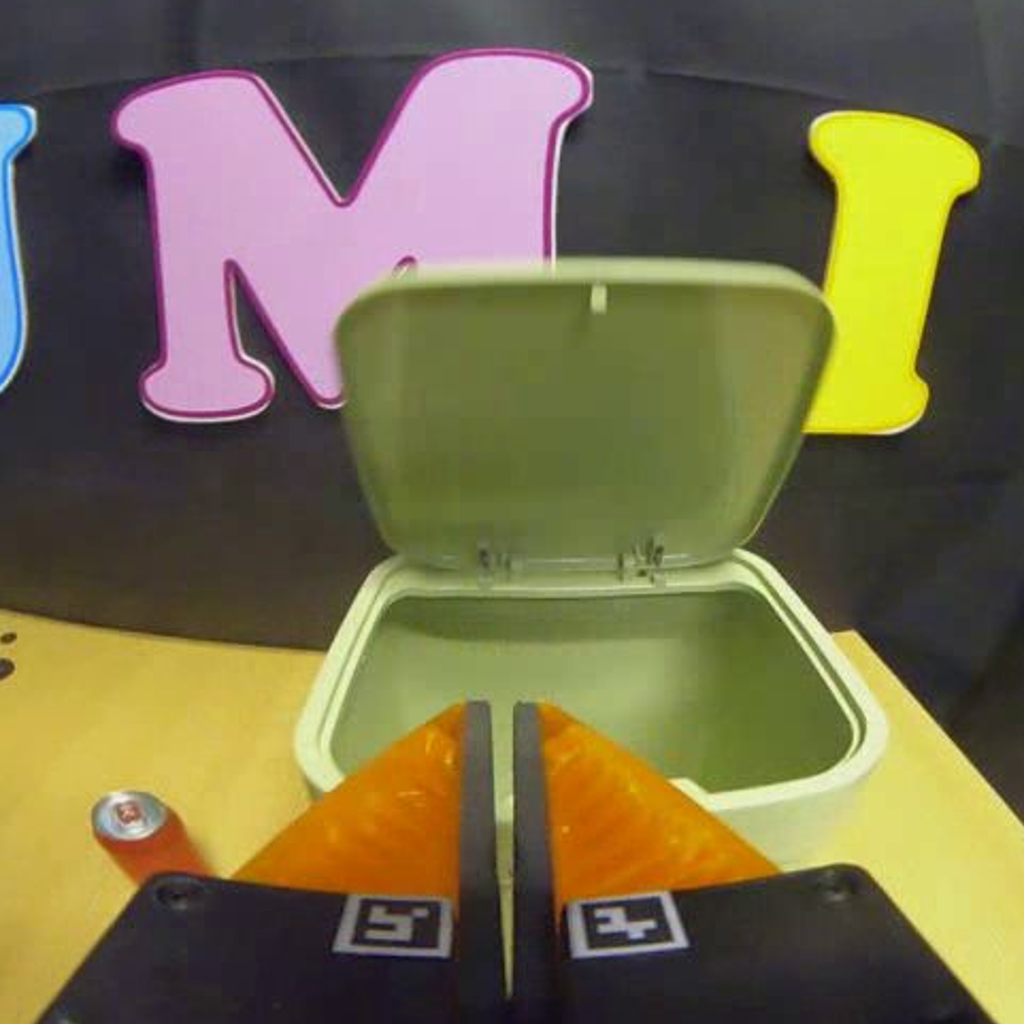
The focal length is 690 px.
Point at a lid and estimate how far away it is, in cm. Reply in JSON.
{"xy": [573, 392], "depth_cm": 24.1}
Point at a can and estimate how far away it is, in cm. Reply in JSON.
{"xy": [139, 829], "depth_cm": 30.5}
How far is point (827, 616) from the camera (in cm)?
60.6
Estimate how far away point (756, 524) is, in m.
0.298
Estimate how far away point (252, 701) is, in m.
0.599
